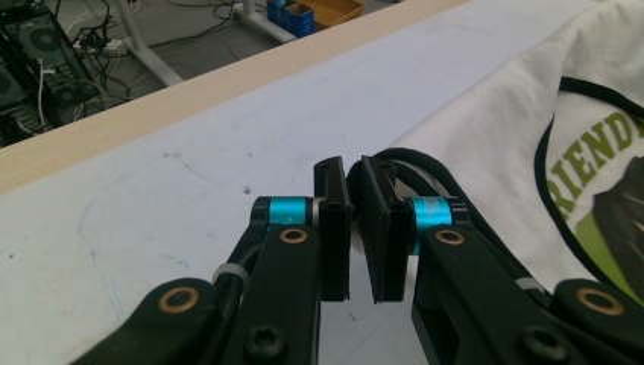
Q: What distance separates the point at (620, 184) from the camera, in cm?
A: Maybe 22.0 cm.
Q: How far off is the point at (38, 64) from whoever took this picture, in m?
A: It's about 1.155 m away.
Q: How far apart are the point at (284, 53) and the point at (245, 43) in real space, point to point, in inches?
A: I get 57.6 in.
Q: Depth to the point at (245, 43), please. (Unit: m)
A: It's about 1.660 m away.
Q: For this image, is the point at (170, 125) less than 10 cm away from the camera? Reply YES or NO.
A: NO
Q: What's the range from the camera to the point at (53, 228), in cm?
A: It's roughly 19.3 cm from the lens.
